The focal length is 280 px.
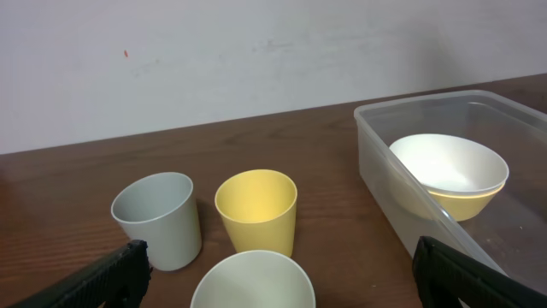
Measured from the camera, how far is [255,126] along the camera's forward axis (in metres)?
0.563

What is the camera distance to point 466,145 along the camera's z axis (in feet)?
1.098

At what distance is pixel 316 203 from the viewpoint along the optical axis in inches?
14.17

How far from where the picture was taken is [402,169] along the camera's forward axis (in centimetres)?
25.5

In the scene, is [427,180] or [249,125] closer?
[427,180]

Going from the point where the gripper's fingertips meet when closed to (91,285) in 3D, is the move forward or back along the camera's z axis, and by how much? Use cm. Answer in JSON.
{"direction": "back", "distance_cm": 2.7}

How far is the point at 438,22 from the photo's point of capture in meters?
0.538

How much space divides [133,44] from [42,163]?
0.936 ft

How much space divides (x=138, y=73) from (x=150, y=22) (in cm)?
9.6

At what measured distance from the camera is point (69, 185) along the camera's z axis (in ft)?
1.472

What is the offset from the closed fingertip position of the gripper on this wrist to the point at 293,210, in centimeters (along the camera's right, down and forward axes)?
(1.7, 1.8, 15.9)

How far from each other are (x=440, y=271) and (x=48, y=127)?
70.3 centimetres

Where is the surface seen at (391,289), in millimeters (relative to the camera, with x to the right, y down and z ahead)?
(106, 124, 253)

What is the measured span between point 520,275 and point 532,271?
0.013 m

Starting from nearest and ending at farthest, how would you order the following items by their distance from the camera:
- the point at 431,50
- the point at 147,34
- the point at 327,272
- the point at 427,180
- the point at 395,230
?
the point at 327,272, the point at 395,230, the point at 427,180, the point at 147,34, the point at 431,50

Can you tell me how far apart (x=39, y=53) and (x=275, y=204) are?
1.686ft

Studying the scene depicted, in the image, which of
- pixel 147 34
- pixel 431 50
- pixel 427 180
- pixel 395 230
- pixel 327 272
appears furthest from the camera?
pixel 431 50

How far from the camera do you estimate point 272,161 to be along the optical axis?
451mm

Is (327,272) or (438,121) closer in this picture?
(327,272)

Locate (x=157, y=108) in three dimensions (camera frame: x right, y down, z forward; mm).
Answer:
(-239, -94, 561)

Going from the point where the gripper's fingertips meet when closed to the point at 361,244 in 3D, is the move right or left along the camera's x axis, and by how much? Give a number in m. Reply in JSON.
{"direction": "right", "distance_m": 0.094}

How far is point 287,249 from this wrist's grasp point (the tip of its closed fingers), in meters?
0.196

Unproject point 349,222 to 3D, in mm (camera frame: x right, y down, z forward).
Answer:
(86, 80, 326)

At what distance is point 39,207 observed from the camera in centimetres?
40.8

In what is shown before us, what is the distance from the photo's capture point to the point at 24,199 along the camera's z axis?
0.429 metres

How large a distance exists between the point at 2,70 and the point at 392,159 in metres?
0.662

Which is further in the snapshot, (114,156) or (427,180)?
(114,156)
